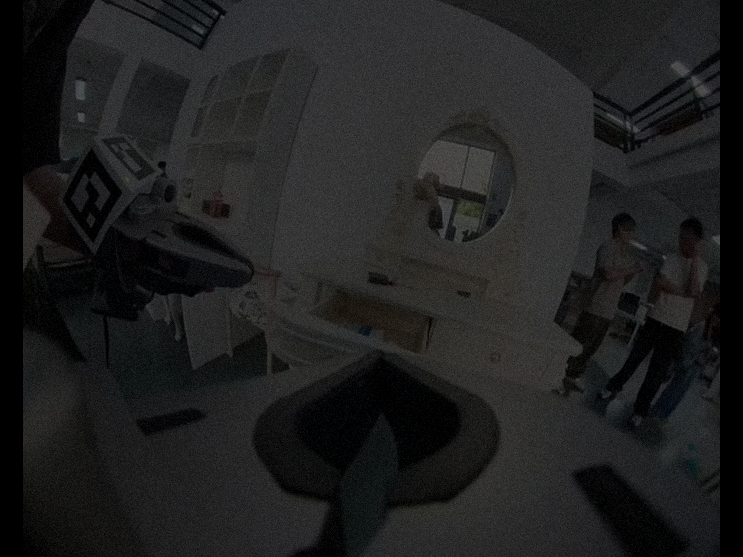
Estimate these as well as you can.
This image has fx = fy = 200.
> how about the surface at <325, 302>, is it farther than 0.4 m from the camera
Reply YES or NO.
YES
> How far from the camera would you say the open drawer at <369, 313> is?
Approx. 0.694 m
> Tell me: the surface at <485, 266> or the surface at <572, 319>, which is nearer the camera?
The surface at <485, 266>
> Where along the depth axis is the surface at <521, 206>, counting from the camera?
Approx. 0.726 m
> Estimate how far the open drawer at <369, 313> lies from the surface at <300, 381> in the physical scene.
Approx. 0.622 m
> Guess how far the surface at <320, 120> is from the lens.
Approx. 0.986 m
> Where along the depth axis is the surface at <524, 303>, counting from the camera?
Approx. 0.730 m
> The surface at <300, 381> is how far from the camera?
Approx. 0.077 m
